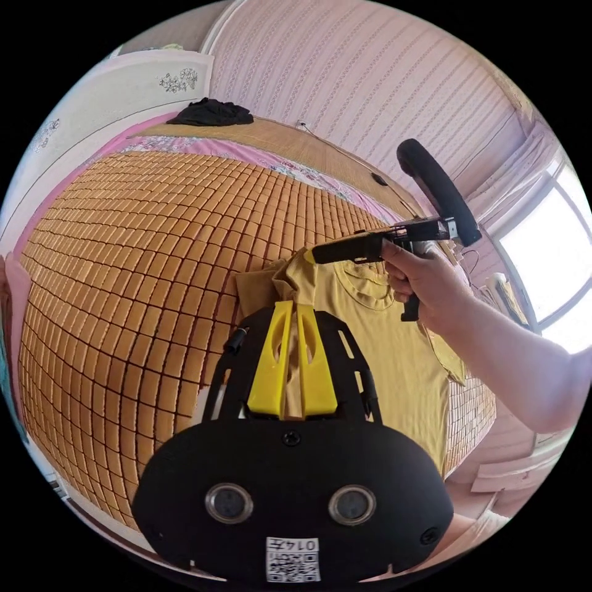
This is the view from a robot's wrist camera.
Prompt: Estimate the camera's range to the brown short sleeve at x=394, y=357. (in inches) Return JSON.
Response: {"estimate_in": 12.7}

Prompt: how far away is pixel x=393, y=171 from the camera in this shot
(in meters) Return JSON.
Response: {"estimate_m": 1.239}

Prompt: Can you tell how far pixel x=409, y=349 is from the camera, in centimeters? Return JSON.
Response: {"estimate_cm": 35.0}

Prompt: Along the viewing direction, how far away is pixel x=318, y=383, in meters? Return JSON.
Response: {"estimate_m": 0.069}

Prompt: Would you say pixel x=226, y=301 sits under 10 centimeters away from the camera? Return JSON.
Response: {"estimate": false}

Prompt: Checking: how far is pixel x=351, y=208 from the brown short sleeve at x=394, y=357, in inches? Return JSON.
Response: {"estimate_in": 19.5}

